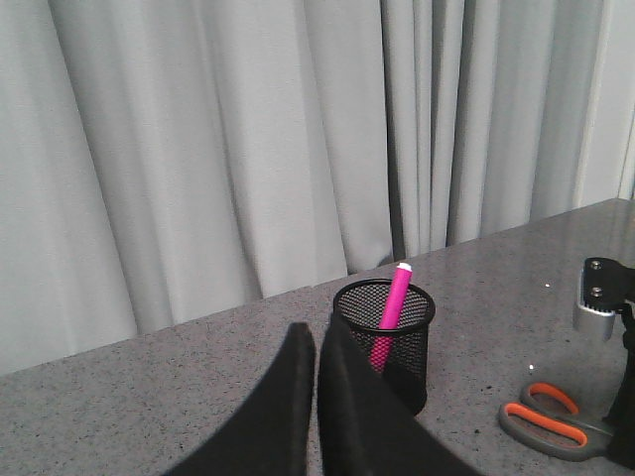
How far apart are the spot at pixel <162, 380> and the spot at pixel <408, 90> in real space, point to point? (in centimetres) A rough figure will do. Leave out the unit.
46
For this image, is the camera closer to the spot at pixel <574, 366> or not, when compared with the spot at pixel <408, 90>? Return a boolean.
True
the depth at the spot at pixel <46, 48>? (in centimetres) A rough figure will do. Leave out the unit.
42
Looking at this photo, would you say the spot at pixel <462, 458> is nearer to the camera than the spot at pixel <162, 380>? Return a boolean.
True
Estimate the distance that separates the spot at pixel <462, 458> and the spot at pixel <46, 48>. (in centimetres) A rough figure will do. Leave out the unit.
48
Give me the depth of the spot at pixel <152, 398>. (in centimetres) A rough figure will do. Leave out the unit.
47
